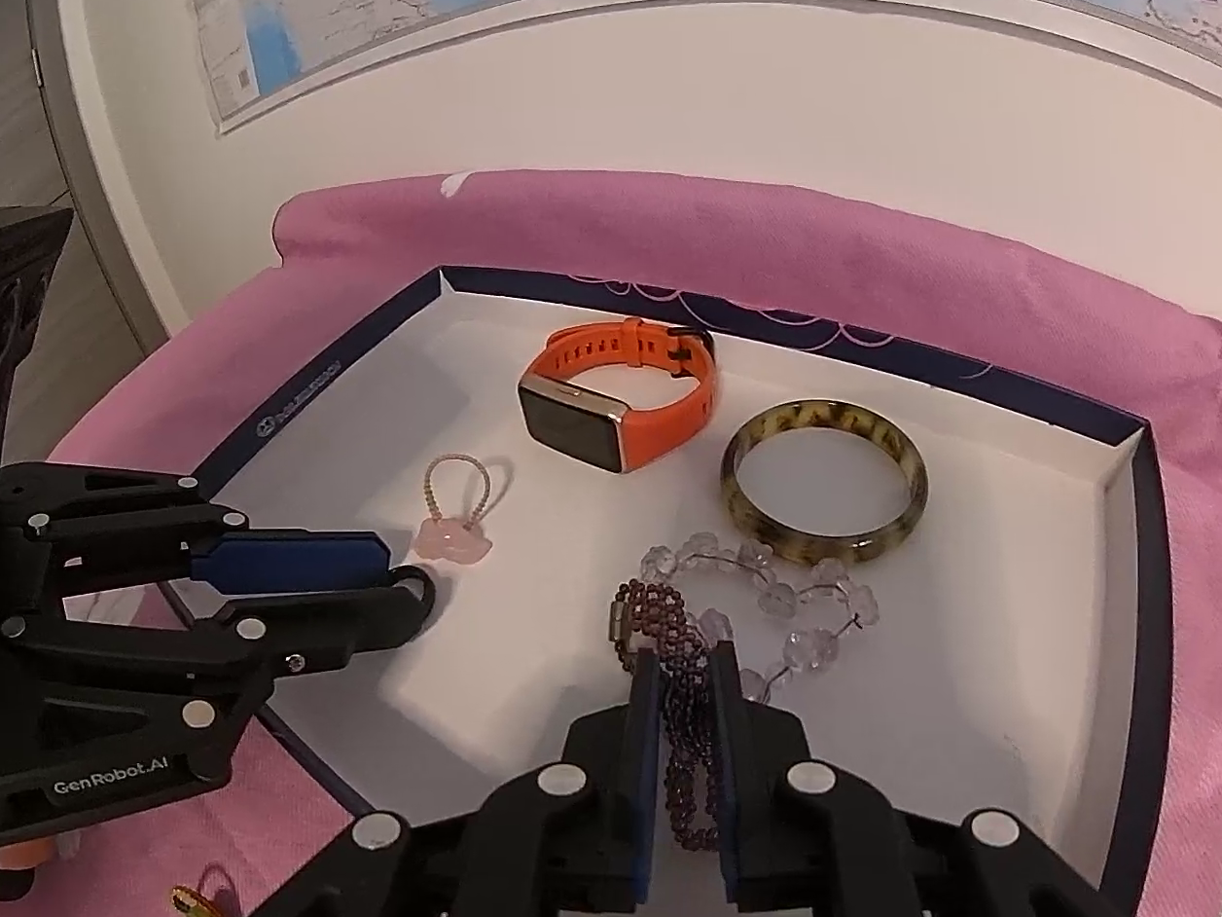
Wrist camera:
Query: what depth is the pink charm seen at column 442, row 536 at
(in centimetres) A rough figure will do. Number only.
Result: 17
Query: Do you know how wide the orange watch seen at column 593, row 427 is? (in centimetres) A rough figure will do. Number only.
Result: 6
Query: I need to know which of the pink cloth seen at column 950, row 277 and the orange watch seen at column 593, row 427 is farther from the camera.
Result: pink cloth
